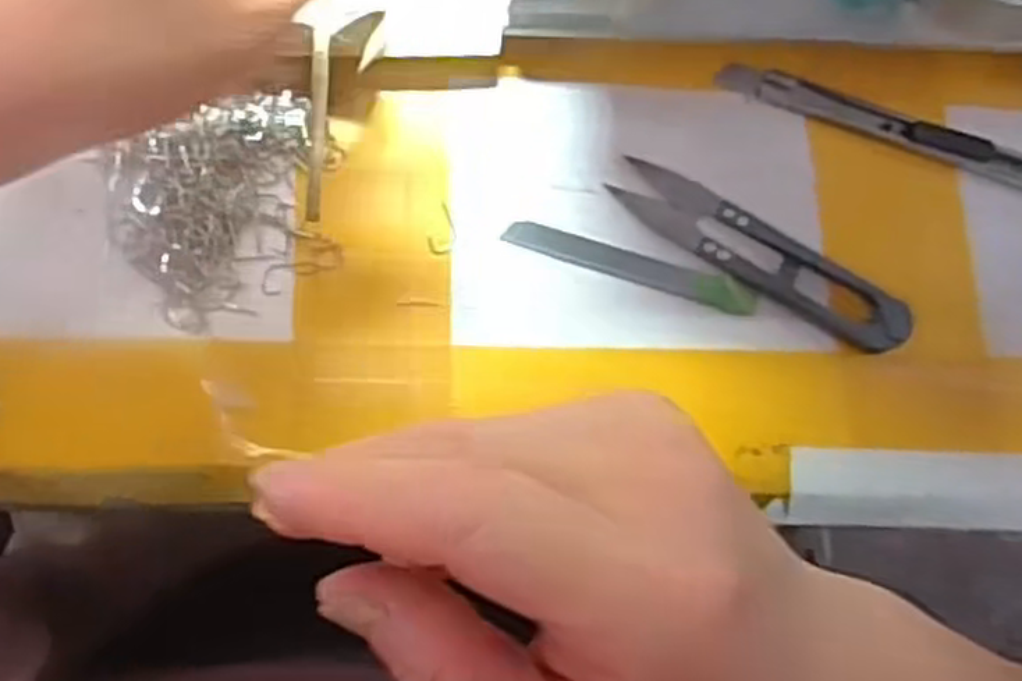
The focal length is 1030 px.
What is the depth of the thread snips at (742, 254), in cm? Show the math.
Opposite edges: (629, 169), (912, 334)
True span ≈ 10.5 cm
Apparent span = √((912 − 629)² + (334 − 169)²) = 328 px
Depth = focal length × true span / apparent span = 1030 × 10.5 / 328 = 33.0 cm
